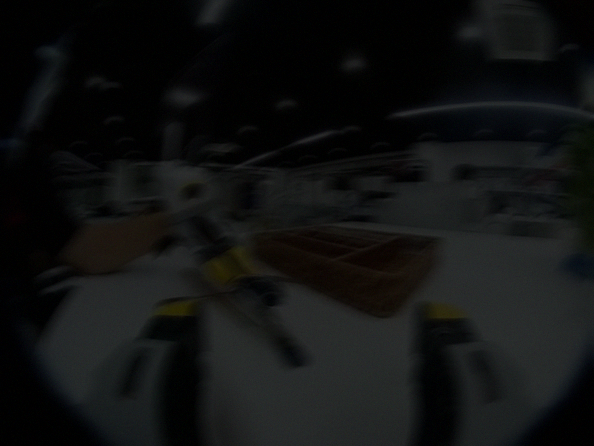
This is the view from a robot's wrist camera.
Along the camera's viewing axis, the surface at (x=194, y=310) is three inches out.
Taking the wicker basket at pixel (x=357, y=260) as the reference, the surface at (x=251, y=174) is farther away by two hundred twelve inches.
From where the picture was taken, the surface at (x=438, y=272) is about twelve inches away.
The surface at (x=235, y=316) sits eight inches from the camera.
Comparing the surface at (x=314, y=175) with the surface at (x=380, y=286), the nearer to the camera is the surface at (x=380, y=286).
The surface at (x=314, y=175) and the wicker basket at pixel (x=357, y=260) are two hundred twenty-two inches apart.
